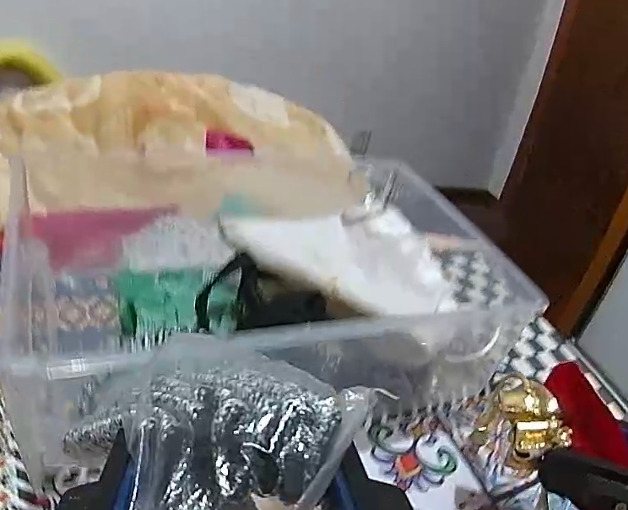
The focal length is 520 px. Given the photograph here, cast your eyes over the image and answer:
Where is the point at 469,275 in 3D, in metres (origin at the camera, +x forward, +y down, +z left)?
(0.304, 0.011, -0.094)

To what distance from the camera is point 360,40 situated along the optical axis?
1768 millimetres

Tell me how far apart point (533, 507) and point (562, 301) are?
1.984 metres

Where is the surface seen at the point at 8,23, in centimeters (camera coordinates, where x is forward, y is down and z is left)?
(118.6, -69.3, 83.2)

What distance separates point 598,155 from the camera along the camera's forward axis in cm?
195.9

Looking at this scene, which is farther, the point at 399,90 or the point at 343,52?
the point at 399,90

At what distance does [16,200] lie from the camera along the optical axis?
0.705ft

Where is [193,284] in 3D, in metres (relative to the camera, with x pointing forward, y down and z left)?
(0.271, 0.016, 0.064)

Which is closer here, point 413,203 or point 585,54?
point 413,203

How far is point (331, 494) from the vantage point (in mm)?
96

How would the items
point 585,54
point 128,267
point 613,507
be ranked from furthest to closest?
point 585,54 > point 128,267 > point 613,507

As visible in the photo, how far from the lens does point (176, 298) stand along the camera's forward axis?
0.254m

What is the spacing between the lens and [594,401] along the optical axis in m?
0.189

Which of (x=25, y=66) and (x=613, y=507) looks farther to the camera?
(x=25, y=66)

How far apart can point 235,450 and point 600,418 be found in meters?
0.164

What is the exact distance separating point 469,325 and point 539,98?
2363 millimetres

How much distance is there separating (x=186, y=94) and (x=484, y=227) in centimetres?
186.0

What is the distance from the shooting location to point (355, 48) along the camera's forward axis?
1782 millimetres

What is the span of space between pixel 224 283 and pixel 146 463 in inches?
6.37

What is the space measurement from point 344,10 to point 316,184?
156.0 cm

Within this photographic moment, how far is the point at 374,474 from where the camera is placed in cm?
23.1

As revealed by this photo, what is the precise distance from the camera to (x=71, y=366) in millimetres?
150

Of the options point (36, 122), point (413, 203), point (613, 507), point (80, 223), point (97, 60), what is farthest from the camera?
point (97, 60)
